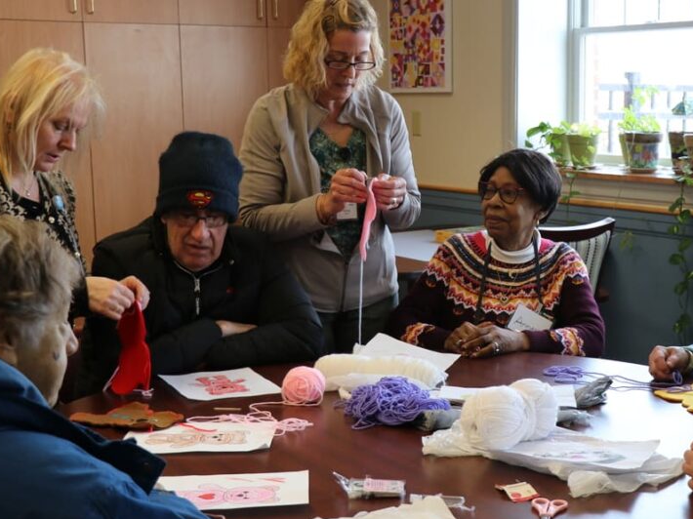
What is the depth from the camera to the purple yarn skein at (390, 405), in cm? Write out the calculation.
Edges: (343, 409), (449, 403)
Physical span across the line of sight ≈ 21.5 cm
Span in pixels = sqrt((449 - 343)^2 + (409 - 403)^2) = 106 px
Focal length ≈ 980 px
Depth = focal length * physical span / span in pixels = 980 * 21.5 / 106 = 198.8 cm
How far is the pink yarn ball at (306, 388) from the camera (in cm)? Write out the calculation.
Edges: (281, 385), (326, 385)
Physical span across the line of sight ≈ 9.7 cm
Span in pixels = 326 - 281 = 45 px
Depth = focal length * physical span / span in pixels = 980 * 9.7 / 45 = 211.2 cm
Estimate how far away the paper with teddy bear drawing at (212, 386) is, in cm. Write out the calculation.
Edges: (158, 376), (280, 392)
Physical span across the line of sight ≈ 28.1 cm
Span in pixels = sqrt((280 - 158)^2 + (392 - 376)^2) = 123 px
Depth = focal length * physical span / span in pixels = 980 * 28.1 / 123 = 223.9 cm
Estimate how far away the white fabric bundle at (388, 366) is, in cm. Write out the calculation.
Edges: (320, 372), (442, 371)
Physical span across the line of sight ≈ 27.6 cm
Span in pixels = sqrt((442 - 320)^2 + (372 - 371)^2) = 122 px
Depth = focal length * physical span / span in pixels = 980 * 27.6 / 122 = 221.7 cm
